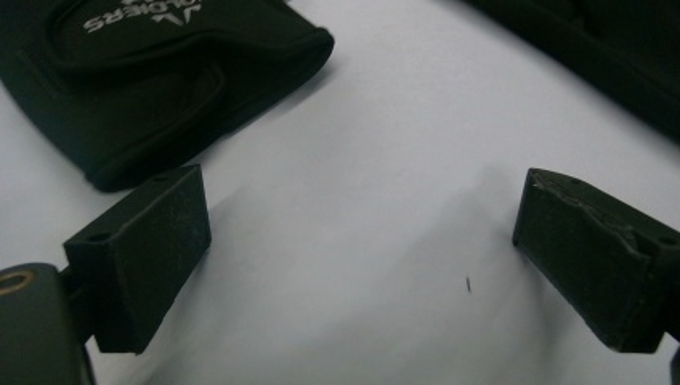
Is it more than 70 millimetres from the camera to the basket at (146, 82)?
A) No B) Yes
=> B)
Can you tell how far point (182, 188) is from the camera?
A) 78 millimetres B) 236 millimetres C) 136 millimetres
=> A)
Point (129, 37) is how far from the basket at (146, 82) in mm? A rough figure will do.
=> 14 millimetres.
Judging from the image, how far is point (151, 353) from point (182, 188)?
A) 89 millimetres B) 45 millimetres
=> B)
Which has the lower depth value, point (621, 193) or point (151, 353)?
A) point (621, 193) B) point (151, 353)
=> B)
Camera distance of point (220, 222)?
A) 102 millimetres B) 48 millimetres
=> A)
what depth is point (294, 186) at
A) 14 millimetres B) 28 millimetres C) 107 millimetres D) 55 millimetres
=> C)
